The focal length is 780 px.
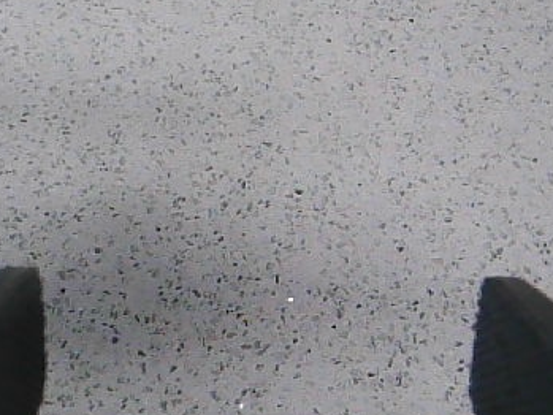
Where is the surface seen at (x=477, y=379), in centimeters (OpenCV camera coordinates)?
(2.9, 2.5, 11.8)

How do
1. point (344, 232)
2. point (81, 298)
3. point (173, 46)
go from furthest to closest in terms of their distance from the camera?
point (173, 46), point (344, 232), point (81, 298)

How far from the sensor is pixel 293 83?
0.327m

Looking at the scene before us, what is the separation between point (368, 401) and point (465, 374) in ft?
0.121

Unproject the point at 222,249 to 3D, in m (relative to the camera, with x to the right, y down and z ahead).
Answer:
(-0.020, 0.016, 0.295)

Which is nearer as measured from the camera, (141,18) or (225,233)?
(225,233)

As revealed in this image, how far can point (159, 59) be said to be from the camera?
32.4cm

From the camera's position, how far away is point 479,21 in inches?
13.76

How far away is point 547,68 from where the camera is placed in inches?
13.51

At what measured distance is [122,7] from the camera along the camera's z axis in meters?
0.332

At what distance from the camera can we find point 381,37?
34.0 cm

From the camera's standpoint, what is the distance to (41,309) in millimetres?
117

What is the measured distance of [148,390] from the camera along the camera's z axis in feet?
0.900

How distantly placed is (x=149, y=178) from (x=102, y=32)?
72 mm

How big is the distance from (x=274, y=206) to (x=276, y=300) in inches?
1.45

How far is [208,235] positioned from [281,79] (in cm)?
7.6

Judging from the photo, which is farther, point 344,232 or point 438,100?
point 438,100

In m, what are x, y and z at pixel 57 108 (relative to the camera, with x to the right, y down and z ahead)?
(-0.088, -0.040, 0.311)

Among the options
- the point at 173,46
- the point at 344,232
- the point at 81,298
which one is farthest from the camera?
the point at 173,46

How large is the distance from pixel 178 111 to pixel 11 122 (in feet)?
0.215

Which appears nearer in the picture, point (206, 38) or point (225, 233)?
point (225, 233)

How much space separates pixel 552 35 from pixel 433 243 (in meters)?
0.120

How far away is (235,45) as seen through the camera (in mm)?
331
